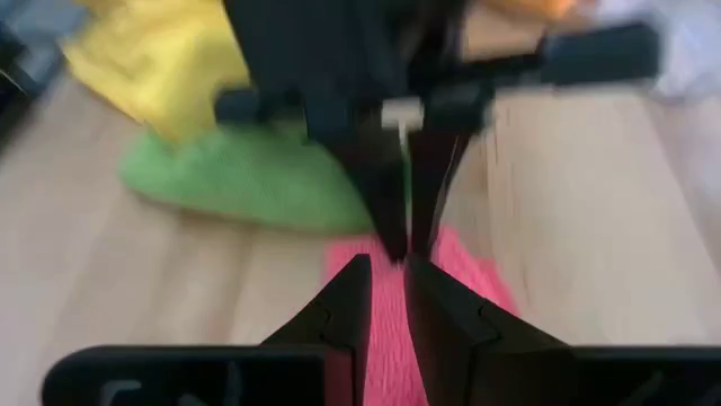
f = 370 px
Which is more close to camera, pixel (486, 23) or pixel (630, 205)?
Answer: pixel (630, 205)
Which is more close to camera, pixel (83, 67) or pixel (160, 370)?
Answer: pixel (160, 370)
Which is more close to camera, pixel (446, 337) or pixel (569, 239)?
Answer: pixel (446, 337)
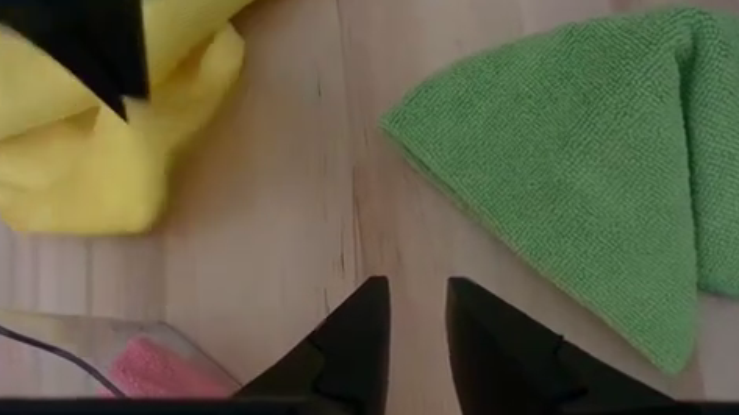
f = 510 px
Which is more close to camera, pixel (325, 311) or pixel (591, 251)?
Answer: pixel (591, 251)
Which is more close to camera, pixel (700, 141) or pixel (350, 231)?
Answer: pixel (700, 141)
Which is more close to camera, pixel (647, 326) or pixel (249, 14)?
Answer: pixel (647, 326)
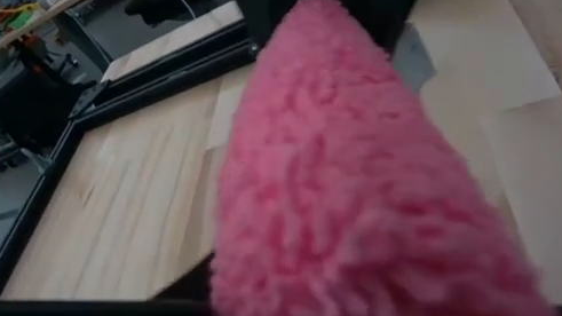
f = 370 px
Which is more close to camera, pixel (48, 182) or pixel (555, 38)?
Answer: pixel (555, 38)
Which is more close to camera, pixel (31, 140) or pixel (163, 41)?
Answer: pixel (163, 41)
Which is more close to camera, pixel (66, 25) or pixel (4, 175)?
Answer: pixel (66, 25)
